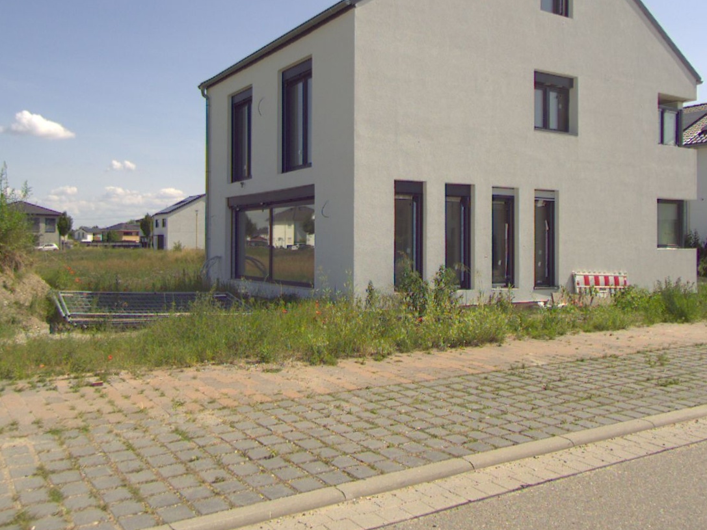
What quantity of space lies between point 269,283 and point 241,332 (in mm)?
8187

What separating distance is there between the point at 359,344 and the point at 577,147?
11.2 meters

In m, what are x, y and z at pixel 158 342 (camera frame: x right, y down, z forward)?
(-2.36, 0.90, 7.58)

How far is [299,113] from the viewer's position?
48.9ft

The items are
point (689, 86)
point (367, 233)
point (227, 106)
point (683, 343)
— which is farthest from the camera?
point (689, 86)

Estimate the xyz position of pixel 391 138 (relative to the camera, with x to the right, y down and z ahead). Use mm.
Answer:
(769, -2527, 13345)

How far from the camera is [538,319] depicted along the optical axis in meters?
10.3

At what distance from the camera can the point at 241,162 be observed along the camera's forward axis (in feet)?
58.5

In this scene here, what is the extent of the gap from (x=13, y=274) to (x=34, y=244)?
1.12m

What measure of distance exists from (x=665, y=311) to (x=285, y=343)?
742cm

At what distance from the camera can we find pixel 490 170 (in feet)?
49.3

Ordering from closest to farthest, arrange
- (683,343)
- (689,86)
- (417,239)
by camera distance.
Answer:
(683,343)
(417,239)
(689,86)

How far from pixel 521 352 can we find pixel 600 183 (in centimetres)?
1076

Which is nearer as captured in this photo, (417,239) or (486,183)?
(417,239)

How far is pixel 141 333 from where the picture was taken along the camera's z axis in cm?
826

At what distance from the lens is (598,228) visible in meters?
17.3

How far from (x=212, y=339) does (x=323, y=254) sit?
257 inches

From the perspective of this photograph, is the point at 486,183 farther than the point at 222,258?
No

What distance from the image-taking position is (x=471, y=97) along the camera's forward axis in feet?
47.8

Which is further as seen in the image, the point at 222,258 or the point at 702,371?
the point at 222,258

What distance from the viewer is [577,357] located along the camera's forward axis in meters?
7.83

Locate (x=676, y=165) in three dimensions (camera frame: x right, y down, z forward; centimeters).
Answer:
(916, -276, 1922)

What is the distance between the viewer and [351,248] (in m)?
12.9
